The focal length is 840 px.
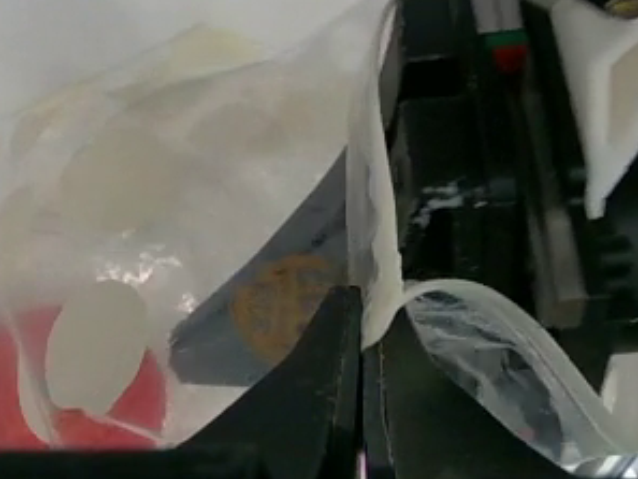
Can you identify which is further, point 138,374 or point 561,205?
point 138,374

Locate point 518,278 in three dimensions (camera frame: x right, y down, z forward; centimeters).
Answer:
(3.6, 0.7, 15.0)

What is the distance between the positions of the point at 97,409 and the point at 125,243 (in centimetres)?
6.7

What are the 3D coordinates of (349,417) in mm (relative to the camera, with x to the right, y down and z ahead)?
(3, 19, 92)

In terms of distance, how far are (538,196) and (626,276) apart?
0.02 m

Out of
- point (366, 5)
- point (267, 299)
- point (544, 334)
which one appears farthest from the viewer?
point (366, 5)

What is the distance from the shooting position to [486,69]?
0.14 m

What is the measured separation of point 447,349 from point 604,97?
0.07 metres

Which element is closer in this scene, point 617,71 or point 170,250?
point 617,71

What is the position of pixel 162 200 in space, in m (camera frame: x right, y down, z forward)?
(-0.065, -0.016, 0.351)

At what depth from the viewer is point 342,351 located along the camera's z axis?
0.11 metres

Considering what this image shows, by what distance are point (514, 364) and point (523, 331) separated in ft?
0.04

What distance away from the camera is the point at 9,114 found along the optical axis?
0.31 metres

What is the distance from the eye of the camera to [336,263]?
6.94 inches

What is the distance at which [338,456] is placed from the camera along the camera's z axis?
0.262 feet

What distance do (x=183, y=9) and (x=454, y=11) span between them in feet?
0.73

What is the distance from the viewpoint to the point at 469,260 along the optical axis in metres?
0.15

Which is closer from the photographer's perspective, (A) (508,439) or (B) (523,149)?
(A) (508,439)

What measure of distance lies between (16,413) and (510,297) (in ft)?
0.73

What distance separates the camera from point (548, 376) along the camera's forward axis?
6.42 inches

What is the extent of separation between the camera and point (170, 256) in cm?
34.5

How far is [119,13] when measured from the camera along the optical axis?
0.34m

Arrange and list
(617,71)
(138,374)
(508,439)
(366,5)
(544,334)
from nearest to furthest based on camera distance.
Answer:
(508,439)
(617,71)
(544,334)
(138,374)
(366,5)
